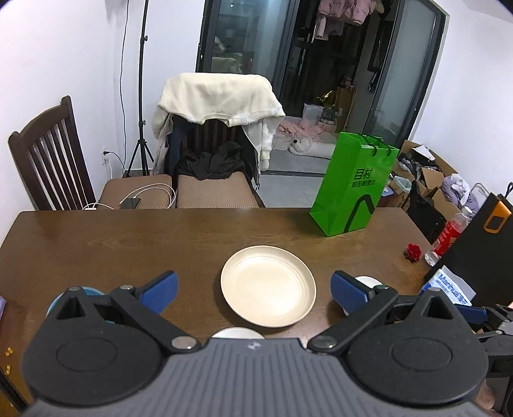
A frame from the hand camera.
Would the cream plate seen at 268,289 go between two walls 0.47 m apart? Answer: yep
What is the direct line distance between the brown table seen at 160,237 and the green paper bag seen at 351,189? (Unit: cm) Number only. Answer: 47.7
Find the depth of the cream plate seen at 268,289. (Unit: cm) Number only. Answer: 48.1
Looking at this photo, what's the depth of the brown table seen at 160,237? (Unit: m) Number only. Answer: 0.538
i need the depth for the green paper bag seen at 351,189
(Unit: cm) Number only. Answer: 55.8
